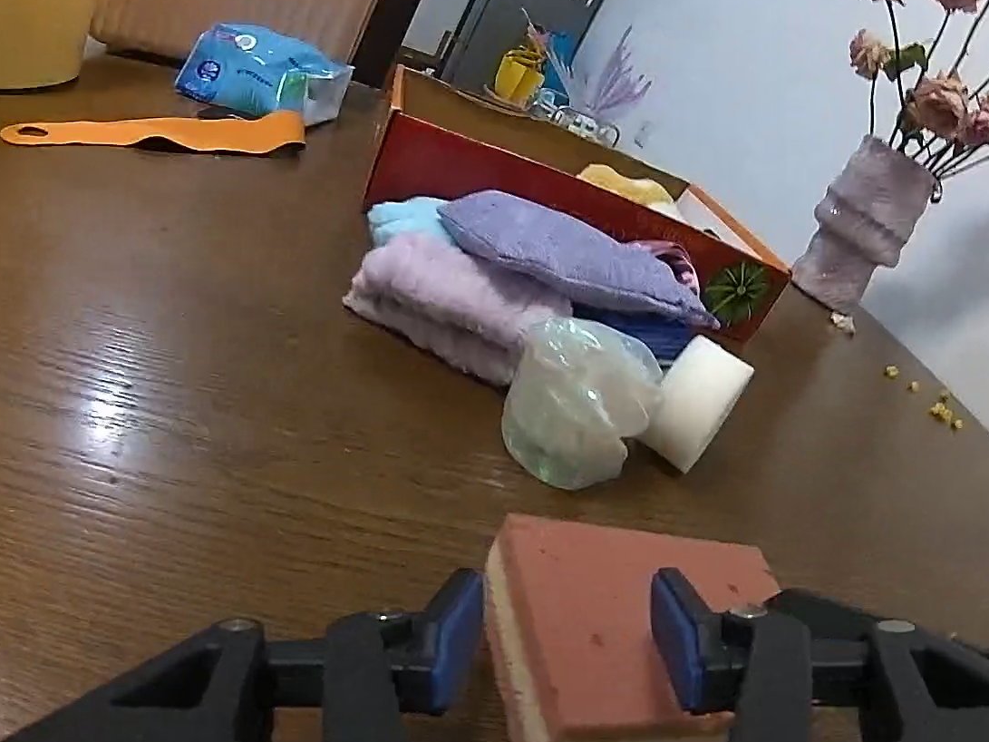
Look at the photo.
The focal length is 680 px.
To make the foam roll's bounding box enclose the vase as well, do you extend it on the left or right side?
Right
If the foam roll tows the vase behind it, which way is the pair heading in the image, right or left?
Left
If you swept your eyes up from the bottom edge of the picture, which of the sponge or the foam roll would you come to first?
The sponge
